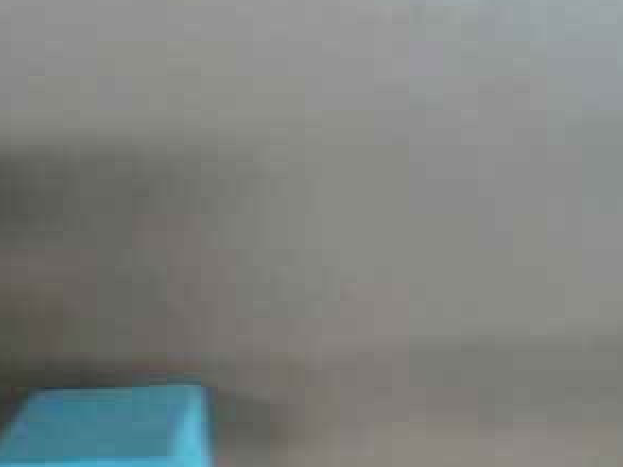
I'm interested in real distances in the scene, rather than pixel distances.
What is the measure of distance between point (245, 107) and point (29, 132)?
2.99 inches

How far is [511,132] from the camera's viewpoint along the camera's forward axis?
291mm

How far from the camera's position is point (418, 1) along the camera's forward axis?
0.923 ft

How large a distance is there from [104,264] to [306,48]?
10.4 cm

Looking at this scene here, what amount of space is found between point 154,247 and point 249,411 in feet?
0.230

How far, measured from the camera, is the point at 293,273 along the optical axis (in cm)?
29.9

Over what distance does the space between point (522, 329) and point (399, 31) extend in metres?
0.115

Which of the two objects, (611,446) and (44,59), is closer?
(44,59)

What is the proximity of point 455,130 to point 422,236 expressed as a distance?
0.127ft

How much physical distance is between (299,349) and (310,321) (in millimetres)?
11

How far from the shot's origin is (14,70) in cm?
28.2

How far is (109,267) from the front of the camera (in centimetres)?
29.6

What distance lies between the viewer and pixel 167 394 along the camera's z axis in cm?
29.7

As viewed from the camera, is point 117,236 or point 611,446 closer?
point 117,236

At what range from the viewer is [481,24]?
28.3 cm

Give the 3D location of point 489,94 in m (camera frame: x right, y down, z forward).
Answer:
(0.061, -0.048, 0.288)

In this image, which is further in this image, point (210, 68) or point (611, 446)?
point (611, 446)

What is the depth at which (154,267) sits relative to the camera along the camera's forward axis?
29.7 cm

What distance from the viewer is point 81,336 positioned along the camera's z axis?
301 mm

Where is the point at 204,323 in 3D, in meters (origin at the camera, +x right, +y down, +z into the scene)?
(-0.039, 0.032, 0.301)

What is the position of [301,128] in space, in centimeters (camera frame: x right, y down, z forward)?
(-0.4, -3.6, 28.9)
